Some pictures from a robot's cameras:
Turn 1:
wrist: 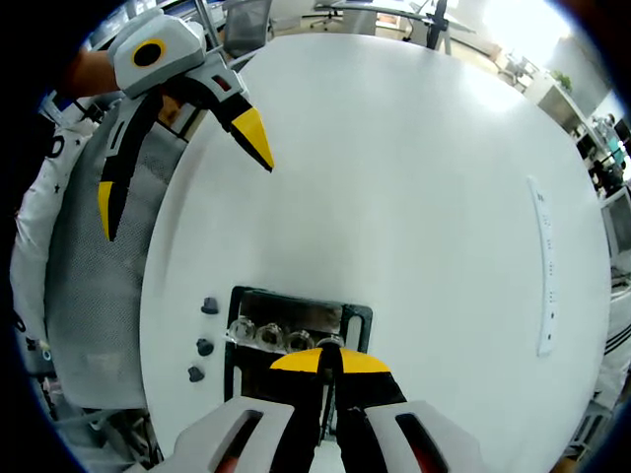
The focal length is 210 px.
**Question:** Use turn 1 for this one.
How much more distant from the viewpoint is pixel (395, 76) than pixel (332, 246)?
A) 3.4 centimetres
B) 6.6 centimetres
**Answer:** B

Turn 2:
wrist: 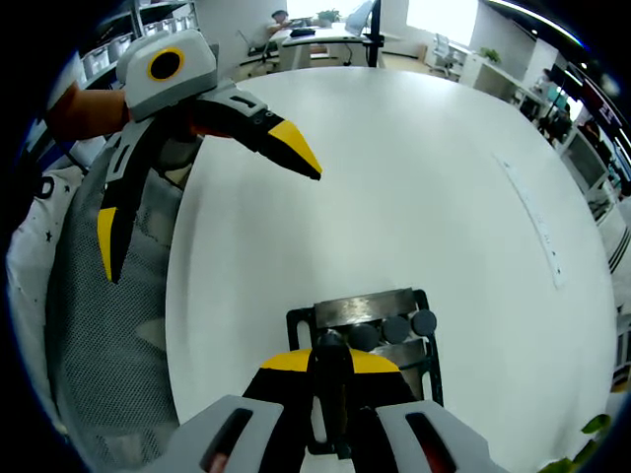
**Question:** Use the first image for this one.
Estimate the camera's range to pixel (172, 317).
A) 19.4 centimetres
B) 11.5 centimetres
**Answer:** A

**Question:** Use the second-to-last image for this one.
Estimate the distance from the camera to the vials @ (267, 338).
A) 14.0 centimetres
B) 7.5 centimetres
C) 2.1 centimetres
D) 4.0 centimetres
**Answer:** A

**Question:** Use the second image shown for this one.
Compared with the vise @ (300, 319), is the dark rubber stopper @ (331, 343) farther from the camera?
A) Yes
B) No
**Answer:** B

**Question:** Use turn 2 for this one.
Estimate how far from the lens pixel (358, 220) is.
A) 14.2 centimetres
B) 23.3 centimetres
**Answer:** B

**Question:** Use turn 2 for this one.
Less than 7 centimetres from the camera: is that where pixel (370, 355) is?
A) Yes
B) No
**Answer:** B

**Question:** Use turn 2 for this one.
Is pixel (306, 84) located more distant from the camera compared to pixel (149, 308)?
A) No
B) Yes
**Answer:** B

